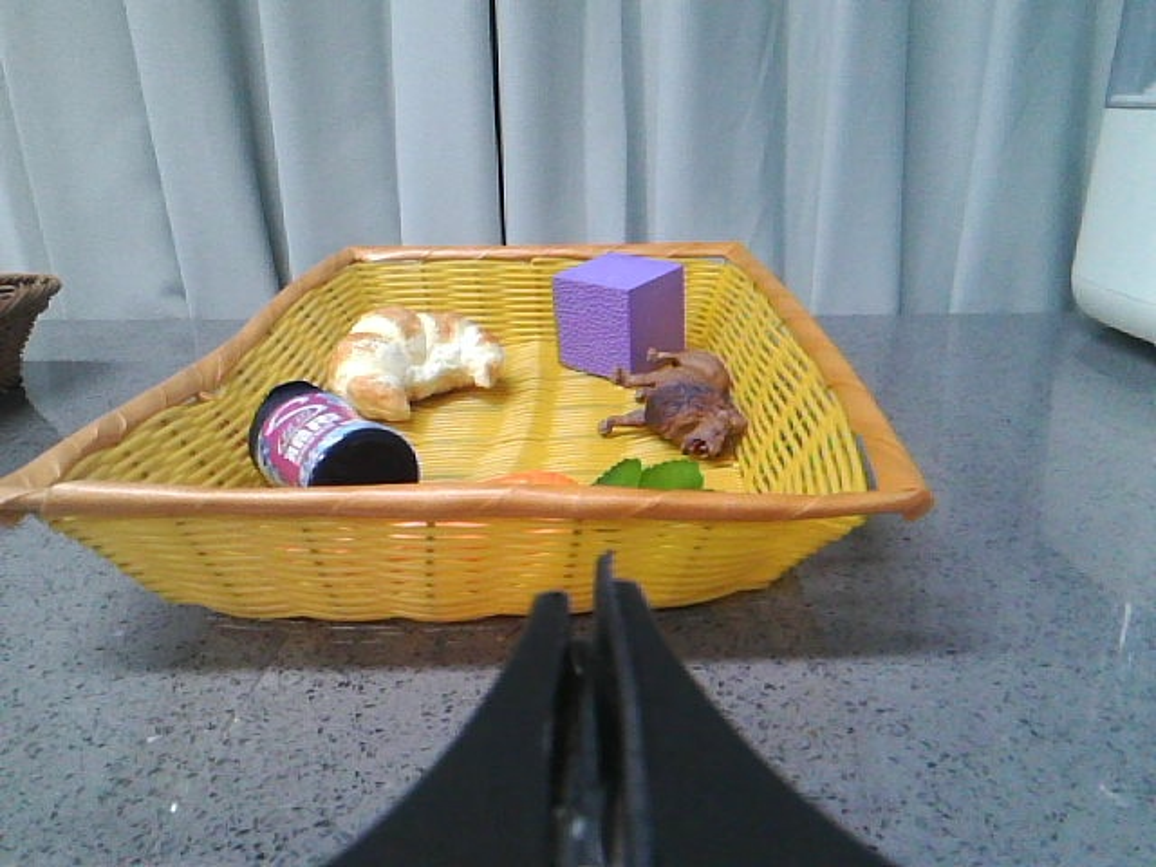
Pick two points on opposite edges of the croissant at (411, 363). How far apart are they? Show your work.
Real size ≈ 5.6 cm
Edges: (391, 307), (424, 397)
Size in the image = sqrt((424 - 391)^2 + (397 - 307)^2) = 96 px
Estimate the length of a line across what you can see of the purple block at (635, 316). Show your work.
Real size ≈ 8.0 cm
Edges: (555, 316), (683, 316)
Size in the image = 683 - 555 = 128 px
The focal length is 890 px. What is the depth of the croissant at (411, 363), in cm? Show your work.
Depth = focal length * real size / size in the image = 890 * 5.6 / 96 = 51.9 cm
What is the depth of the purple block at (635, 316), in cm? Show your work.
Depth = focal length * real size / size in the image = 890 * 8.0 / 128 = 55.6 cm
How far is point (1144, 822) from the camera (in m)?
0.226
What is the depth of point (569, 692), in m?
0.088
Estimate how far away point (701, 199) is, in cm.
72.6
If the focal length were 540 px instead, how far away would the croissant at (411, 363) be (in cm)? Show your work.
Depth = focal length * real size / size in the image = 540 * 5.6 / 96 = 31.5 cm
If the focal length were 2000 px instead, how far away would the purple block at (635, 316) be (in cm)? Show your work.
Depth = focal length * real size / size in the image = 2000 * 8.0 / 128 = 125.0 cm
